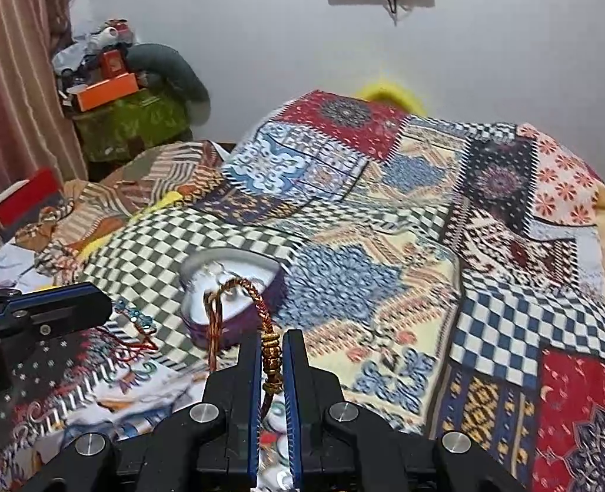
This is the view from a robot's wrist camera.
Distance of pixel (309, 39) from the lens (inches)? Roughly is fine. 53
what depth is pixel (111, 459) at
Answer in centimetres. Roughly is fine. 6
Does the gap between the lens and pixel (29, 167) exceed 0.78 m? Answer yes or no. Yes
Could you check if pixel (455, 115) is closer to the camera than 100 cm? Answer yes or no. No
